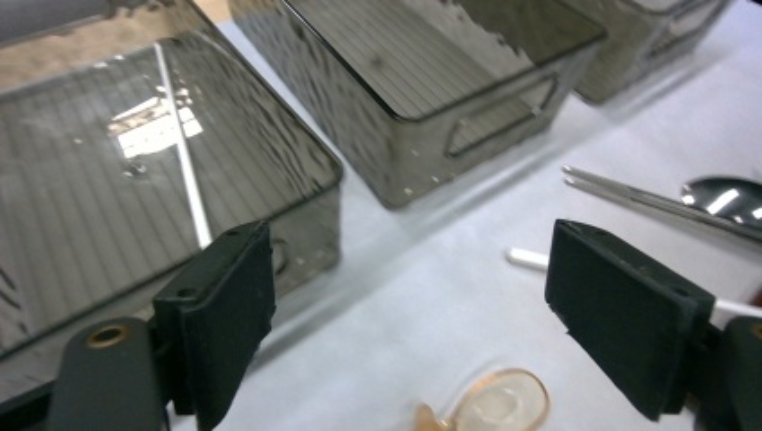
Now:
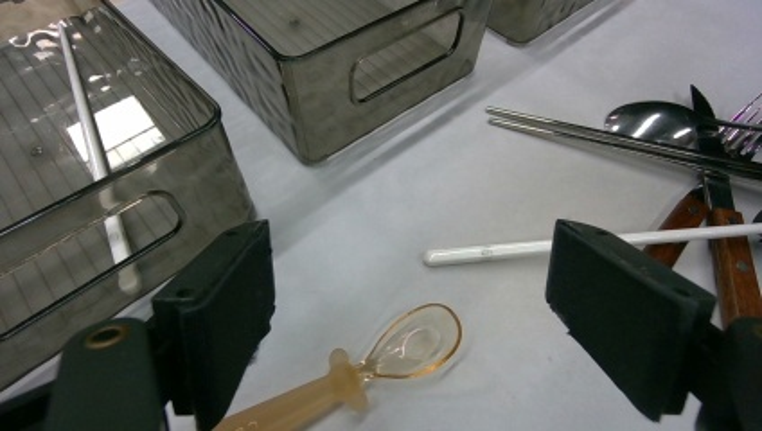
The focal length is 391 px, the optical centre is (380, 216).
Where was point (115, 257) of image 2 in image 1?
hidden
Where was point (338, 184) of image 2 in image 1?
[419, 231]
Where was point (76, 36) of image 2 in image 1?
[172, 58]
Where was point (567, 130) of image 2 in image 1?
[643, 198]
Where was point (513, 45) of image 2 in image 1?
[589, 104]
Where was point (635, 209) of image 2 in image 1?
[713, 288]
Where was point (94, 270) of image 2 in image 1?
hidden
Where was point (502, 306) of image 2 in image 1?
[580, 375]
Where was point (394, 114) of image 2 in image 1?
[475, 165]
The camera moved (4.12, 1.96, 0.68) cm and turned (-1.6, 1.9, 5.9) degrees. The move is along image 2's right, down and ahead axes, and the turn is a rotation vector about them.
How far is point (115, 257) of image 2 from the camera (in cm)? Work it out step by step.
In image 1: hidden, so can't triangulate
Depth by eye ≈ 19.2 cm
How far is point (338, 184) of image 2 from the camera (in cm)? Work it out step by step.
In image 1: (419, 231)
Lens distortion: small
Without the rotation = (419, 231) rotated by (1.6, -1.9, -5.9) degrees = (407, 217)
Shift in x = 407 - 338 = 69 px
Pixels from centre = 407 - 380 = 27 px
Depth = (focal length * move right - pixels from centre * move ahead) / shift = (391 * 4.12 - 27 * 0.68) / 69 = (1610.92 - 18.36) / 69 = 1592.56 / 69 = 23.1 cm
